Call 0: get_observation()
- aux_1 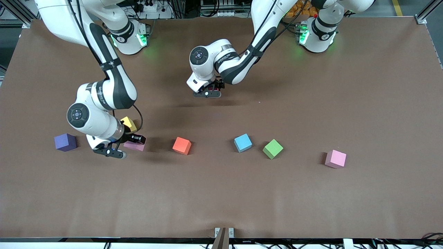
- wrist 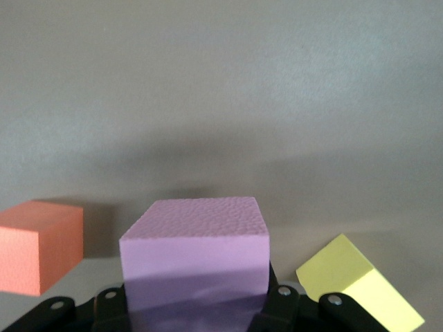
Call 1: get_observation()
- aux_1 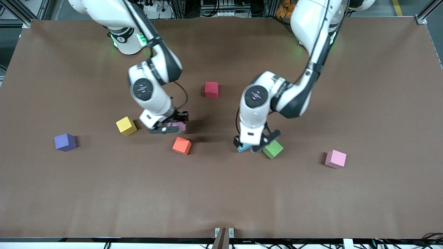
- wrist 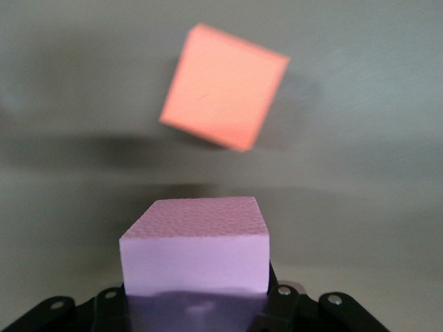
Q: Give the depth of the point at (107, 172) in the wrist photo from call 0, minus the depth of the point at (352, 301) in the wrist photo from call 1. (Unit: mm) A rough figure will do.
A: 156 millimetres
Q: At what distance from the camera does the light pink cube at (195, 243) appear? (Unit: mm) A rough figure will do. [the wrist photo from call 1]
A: 104 millimetres
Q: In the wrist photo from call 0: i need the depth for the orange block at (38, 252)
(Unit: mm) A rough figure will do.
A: 219 millimetres
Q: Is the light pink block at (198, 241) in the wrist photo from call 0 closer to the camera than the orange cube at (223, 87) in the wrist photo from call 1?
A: yes
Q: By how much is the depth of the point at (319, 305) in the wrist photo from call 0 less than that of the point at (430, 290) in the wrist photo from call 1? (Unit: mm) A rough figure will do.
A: 126 millimetres
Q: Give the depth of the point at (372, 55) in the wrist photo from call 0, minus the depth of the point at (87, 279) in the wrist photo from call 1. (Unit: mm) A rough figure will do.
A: -37 millimetres
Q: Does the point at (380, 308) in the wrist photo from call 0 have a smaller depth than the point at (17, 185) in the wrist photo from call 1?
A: yes
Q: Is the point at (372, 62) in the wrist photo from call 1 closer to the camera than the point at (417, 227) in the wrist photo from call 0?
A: yes
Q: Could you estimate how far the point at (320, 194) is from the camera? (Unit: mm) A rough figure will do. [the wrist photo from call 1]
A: 228 millimetres
